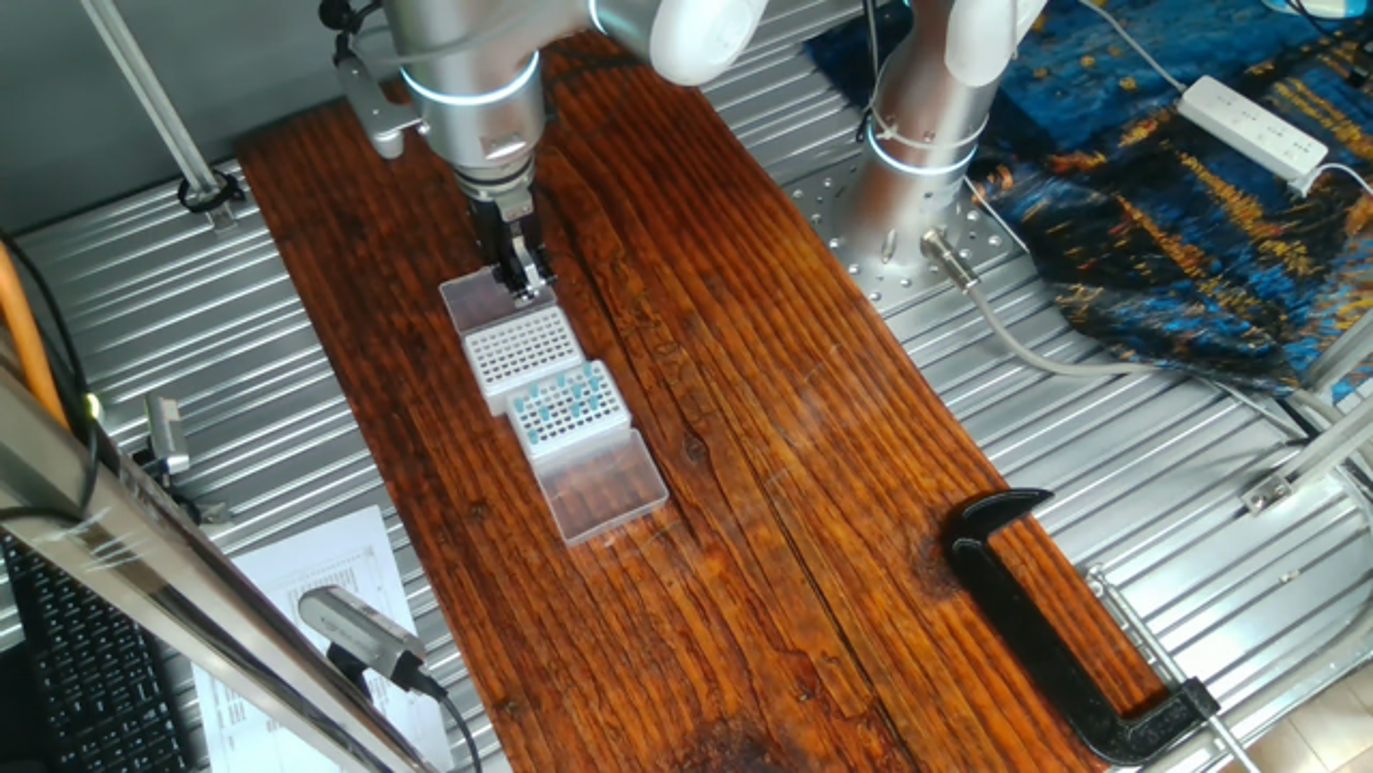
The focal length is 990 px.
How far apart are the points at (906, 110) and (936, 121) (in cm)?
3.4
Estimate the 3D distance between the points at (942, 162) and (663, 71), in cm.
51.8
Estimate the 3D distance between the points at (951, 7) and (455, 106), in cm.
47.7
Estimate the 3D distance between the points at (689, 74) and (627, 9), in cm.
5.9
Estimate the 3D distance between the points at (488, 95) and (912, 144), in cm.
54.1
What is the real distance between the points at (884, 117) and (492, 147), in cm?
50.4
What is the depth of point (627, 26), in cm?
66.5
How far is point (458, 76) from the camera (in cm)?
68.6
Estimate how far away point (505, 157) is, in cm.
76.7
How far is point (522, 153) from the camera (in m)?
0.78
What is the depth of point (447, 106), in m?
0.72
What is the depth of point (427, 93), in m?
0.71
